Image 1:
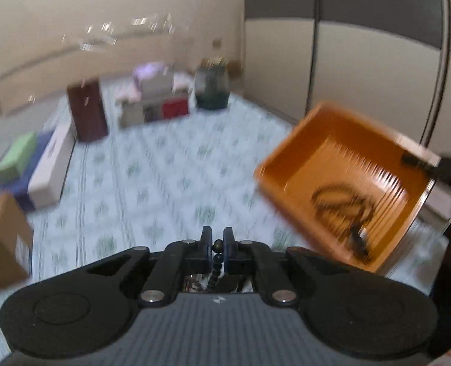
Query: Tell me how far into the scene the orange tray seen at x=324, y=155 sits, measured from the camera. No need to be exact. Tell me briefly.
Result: 0.42 meters.
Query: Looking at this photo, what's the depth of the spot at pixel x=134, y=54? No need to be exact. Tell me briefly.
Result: Close to 1.45 meters.
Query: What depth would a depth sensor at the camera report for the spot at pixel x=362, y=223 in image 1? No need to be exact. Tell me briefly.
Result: About 0.31 meters.
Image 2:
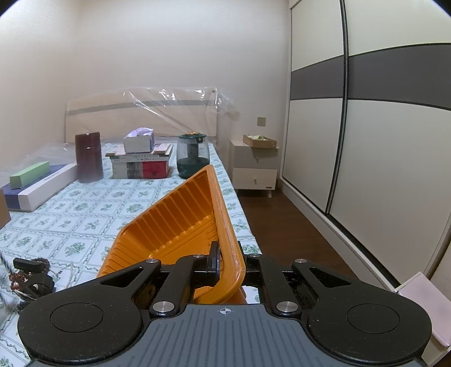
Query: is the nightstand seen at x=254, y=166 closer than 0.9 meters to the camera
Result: No.
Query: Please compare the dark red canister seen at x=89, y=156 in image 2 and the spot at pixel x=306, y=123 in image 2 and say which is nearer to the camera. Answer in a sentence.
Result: The nearer one is the dark red canister seen at x=89, y=156 in image 2.
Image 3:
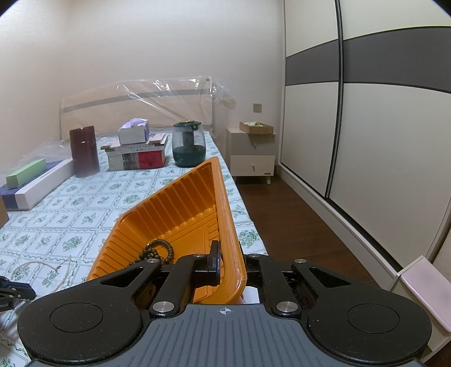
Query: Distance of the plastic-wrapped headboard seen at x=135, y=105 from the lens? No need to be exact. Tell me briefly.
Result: Approximately 1.68 meters.
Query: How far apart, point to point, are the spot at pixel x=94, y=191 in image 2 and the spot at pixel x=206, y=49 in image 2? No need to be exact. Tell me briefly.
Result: Around 1.74 meters, point to point.
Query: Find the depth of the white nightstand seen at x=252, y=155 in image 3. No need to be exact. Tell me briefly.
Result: 1.76 meters.
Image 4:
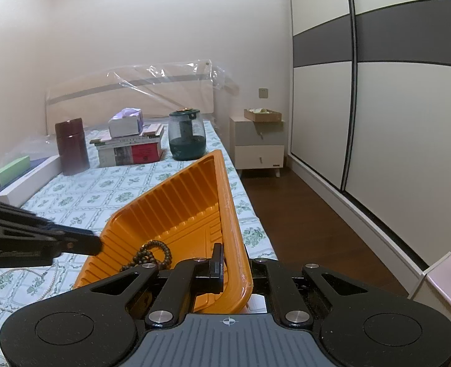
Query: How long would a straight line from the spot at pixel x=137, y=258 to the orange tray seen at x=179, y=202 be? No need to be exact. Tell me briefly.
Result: approx 0.10 meters
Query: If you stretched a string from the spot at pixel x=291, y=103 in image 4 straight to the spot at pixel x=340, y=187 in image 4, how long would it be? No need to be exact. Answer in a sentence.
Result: It's about 0.96 meters.
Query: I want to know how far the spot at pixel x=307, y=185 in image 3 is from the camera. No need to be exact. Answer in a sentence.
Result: The spot at pixel x=307, y=185 in image 3 sits about 1.60 meters away.
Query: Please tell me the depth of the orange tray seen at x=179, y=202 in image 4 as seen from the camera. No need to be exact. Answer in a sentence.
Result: I'd estimate 0.34 meters.
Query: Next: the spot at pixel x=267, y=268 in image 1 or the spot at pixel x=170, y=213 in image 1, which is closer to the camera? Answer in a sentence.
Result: The spot at pixel x=267, y=268 in image 1 is closer to the camera.
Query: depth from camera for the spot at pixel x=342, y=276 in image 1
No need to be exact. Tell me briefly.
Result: Estimated at 0.07 meters.
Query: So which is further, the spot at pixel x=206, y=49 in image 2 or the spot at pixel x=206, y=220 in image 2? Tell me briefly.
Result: Farther: the spot at pixel x=206, y=49 in image 2
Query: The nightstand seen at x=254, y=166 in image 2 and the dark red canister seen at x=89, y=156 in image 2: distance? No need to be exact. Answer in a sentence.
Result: The distance is about 1.35 meters.
